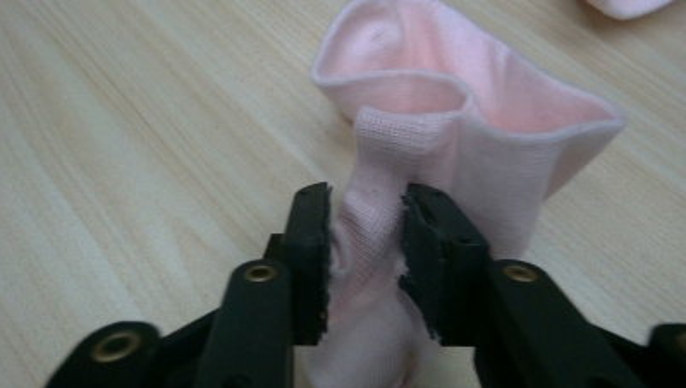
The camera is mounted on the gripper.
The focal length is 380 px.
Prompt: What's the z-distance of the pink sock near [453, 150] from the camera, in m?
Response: 0.09 metres

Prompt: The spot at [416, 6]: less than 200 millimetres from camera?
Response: Yes

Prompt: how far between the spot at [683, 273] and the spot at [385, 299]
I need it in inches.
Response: 4 inches

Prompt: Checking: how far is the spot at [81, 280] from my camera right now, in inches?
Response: 4 inches

